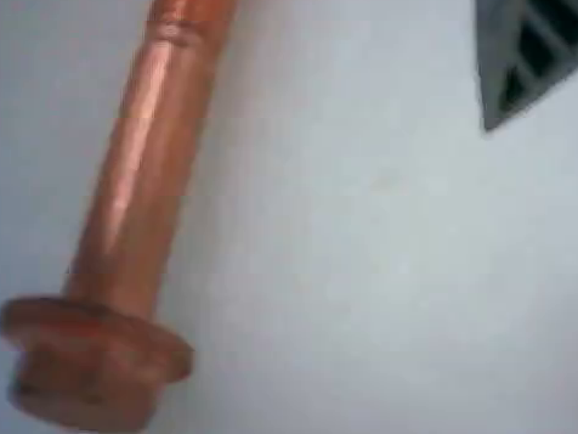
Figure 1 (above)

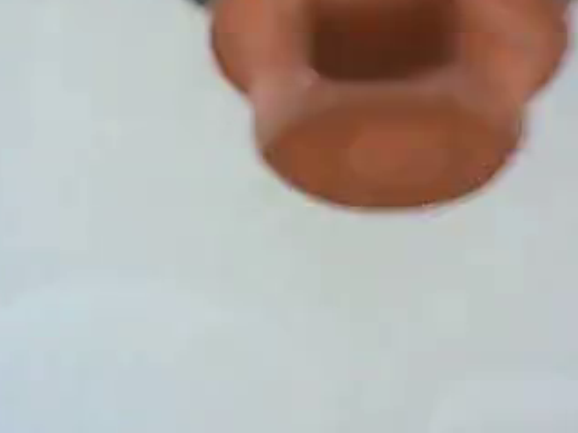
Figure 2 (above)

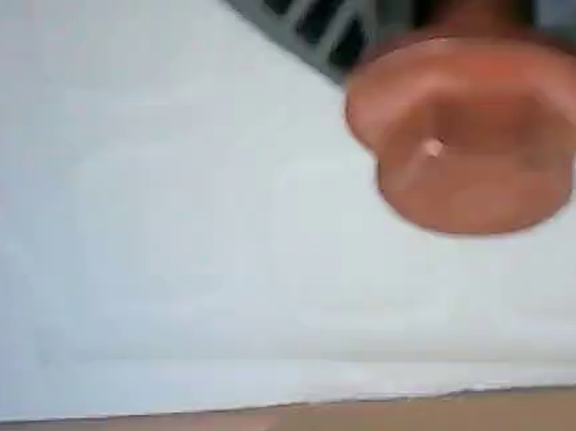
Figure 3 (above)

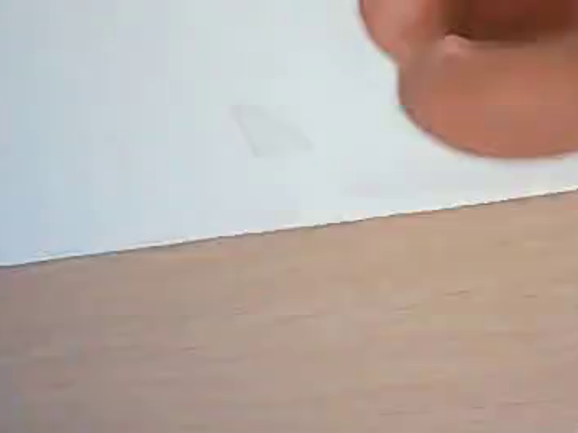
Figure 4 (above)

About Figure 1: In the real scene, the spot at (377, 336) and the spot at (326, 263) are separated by 2.8 centimetres, point to point.
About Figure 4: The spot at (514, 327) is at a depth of 24.5 centimetres.
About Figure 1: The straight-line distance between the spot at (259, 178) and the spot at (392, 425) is 8.8 centimetres.
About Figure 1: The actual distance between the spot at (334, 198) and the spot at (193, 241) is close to 3.8 centimetres.
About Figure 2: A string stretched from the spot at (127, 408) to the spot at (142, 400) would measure 0.5 centimetres.
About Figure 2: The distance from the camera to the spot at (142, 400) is 24.4 centimetres.
